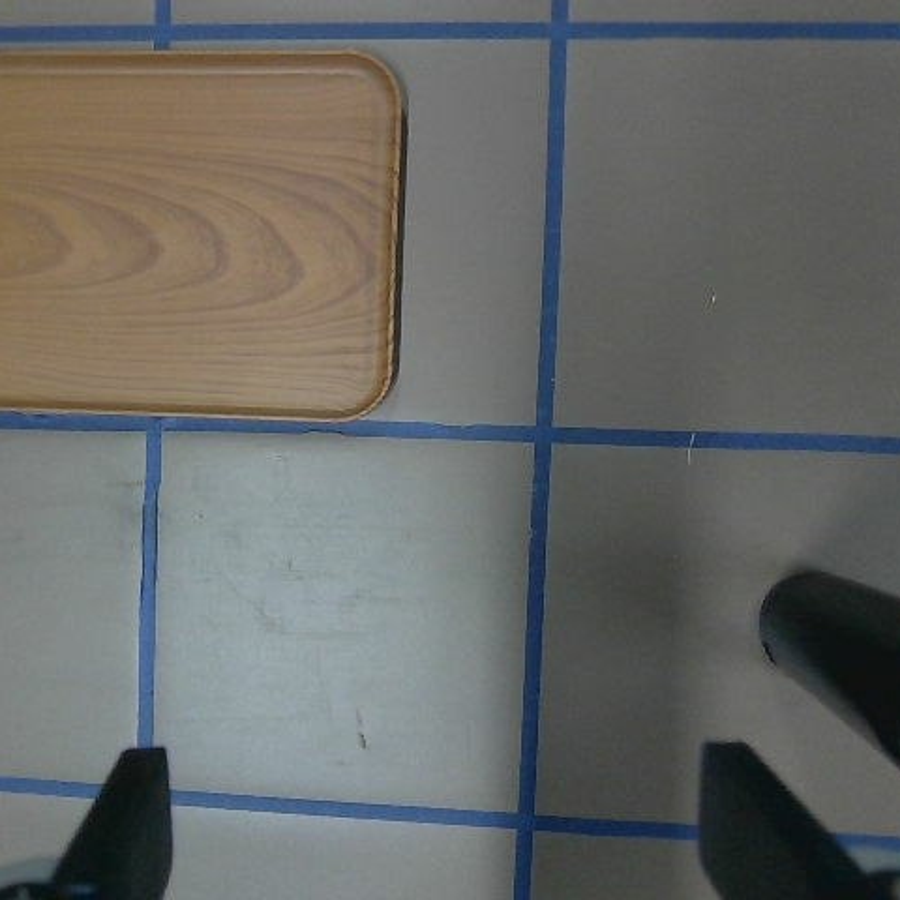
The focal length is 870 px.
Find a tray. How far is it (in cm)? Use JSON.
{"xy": [156, 235], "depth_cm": 53.7}
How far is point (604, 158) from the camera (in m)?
0.52
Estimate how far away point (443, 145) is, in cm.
52.2
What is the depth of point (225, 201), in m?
0.53
